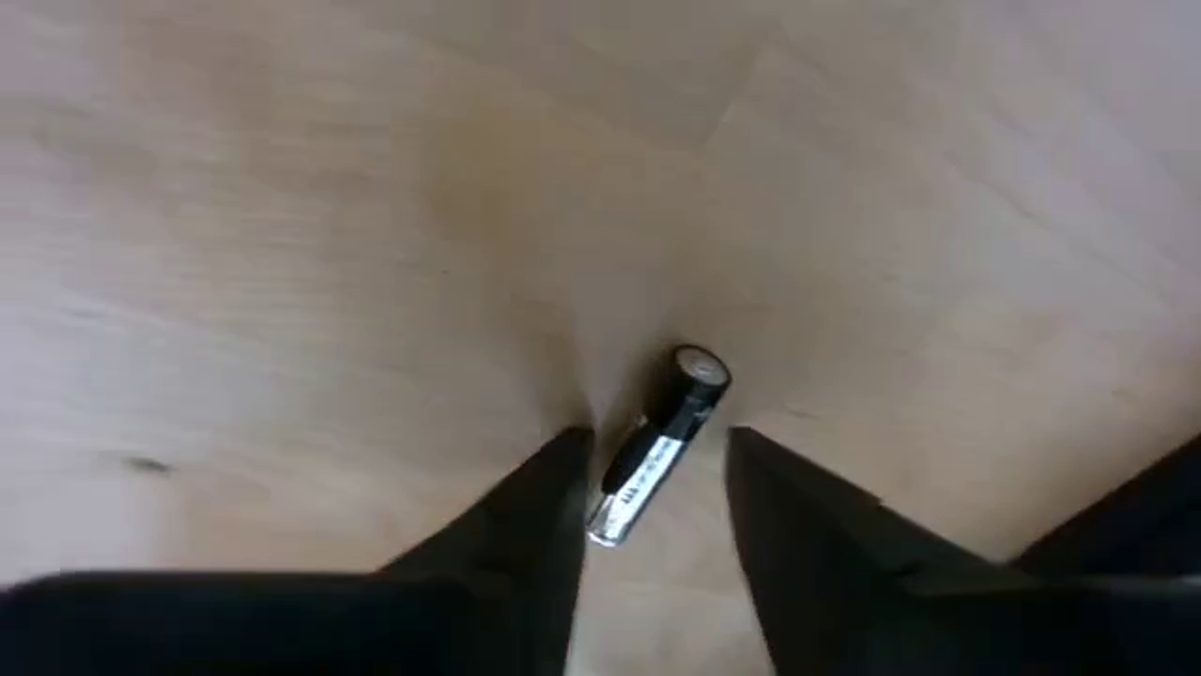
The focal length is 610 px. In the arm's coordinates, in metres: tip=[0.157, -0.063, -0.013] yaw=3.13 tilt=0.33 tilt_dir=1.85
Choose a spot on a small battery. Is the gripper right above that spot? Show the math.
Small battery: at (657, 442)
Where the gripper would land: (663, 445)
Offset right in the image ≈ -0.003 m
Offset up in the image ≈ 0.009 m
Image right, in the arm's axes = (cos(yaw), sin(yaw)) = (cos(3.13), sin(3.13)) = (-1.000, 0.012)
Image up, in the arm's axes = (-sin(yaw), cos(yaw)) = (-0.012, -1.000)
Move = offset right × image right + offset up × image up = -0.003 × (-1.000, 0.012) + 0.009 × (-0.012, -1.000) = (0.003, -0.009) m
Goal = tip + move = (0.157, -0.063) + (0.003, -0.009) = (0.160, -0.072) m
Distance to move = √(0.003² + (-0.009)²) = 0.009 m
Lined up (within 0.02 m)? 0.009 < 0.02, so yes
